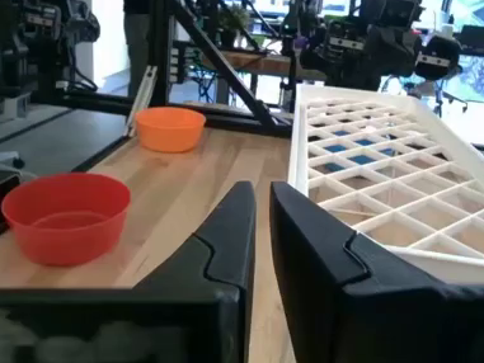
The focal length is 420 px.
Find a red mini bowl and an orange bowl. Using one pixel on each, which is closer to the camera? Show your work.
Red mini bowl: at (65, 207), depth ≈ 45.4 cm
Orange bowl: at (170, 125), depth ≈ 72.1 cm
Depths: 45.4 < 72.1
Closer to the camera: red mini bowl
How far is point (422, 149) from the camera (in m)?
0.35
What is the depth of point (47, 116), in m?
3.43
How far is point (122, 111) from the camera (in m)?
0.85
